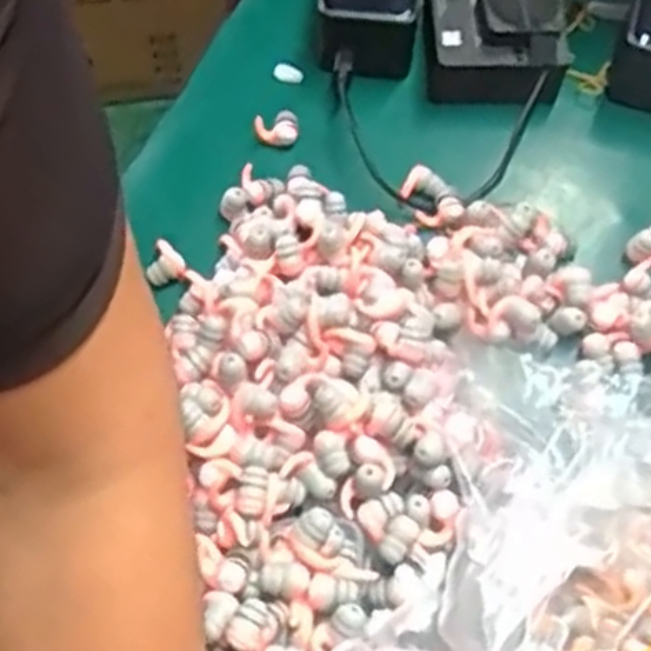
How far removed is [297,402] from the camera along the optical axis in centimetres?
42.1

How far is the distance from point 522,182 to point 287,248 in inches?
5.63

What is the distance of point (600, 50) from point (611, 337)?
0.201 meters

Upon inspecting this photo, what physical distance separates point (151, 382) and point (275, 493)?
0.129m

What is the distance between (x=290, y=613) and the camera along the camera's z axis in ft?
1.303

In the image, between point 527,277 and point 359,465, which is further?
point 527,277

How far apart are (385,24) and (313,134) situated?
0.071m

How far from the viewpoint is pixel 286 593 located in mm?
398

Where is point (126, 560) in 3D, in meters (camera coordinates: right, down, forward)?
(-0.059, 0.069, 0.295)

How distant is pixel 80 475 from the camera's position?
0.288 metres

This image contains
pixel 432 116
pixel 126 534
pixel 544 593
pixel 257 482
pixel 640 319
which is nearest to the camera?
pixel 126 534

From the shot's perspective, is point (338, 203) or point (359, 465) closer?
point (359, 465)

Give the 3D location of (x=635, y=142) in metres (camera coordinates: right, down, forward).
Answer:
(0.168, -0.099, 0.531)

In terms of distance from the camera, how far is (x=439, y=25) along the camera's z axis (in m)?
0.523

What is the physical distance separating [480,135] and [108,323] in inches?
12.48

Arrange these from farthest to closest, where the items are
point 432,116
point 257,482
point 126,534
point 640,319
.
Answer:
point 432,116
point 640,319
point 257,482
point 126,534

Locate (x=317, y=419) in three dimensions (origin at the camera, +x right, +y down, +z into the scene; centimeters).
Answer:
(-0.3, 3.9, 42.0)

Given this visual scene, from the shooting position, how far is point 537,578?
1.194 ft

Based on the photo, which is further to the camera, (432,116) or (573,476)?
(432,116)

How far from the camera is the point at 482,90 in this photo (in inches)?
20.89

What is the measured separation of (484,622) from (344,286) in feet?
0.539

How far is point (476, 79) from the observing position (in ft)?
1.713

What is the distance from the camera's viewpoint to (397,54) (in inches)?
21.21
